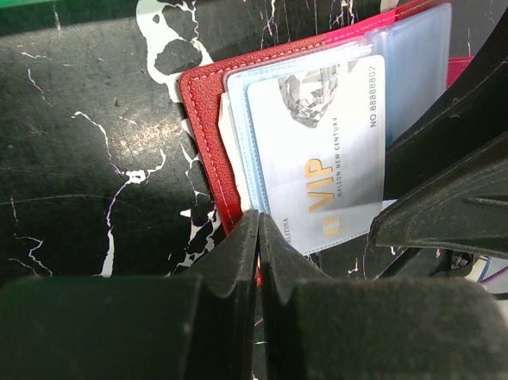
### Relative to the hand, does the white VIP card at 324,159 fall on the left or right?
right

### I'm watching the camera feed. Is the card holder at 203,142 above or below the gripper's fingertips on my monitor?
Above

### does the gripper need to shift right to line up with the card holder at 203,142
No

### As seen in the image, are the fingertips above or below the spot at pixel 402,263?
Above

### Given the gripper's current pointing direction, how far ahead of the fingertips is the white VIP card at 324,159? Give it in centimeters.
1.4

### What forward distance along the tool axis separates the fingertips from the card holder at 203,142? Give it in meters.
0.009

